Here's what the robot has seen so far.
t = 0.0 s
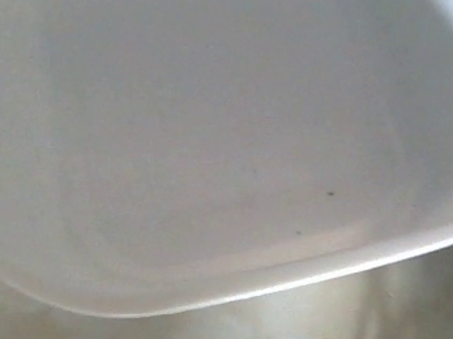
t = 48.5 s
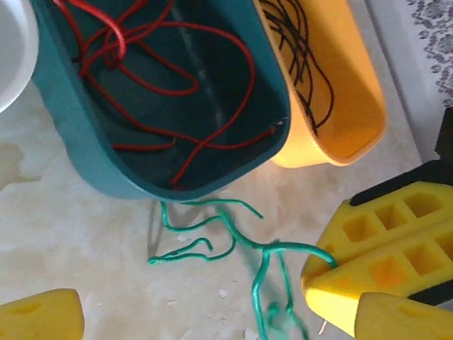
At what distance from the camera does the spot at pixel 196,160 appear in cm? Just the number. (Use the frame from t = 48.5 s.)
28.3
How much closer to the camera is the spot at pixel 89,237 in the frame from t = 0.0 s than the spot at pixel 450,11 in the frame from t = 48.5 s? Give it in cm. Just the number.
41.9
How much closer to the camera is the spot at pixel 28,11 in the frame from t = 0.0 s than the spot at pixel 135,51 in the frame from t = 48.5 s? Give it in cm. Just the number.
5.5
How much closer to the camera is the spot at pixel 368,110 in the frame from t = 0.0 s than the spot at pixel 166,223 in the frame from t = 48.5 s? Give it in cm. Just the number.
5.2
